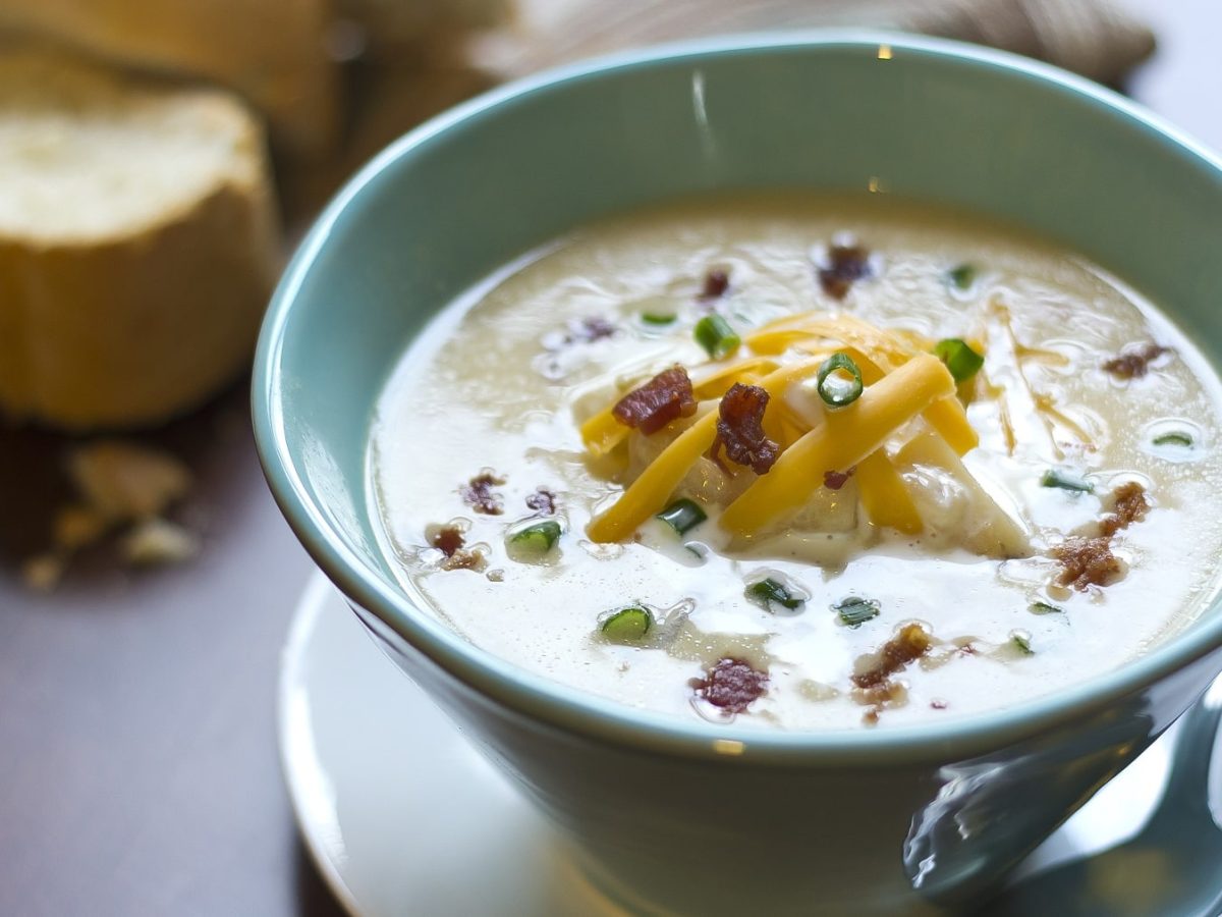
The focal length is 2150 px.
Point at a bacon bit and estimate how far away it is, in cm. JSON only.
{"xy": [744, 428], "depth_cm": 28.4}
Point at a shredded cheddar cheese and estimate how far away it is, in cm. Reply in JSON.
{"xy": [800, 430], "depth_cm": 28.7}
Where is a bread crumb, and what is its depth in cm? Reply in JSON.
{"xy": [127, 479], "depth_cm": 40.9}
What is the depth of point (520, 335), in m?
0.336
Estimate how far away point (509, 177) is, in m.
0.344
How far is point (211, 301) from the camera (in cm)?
42.1
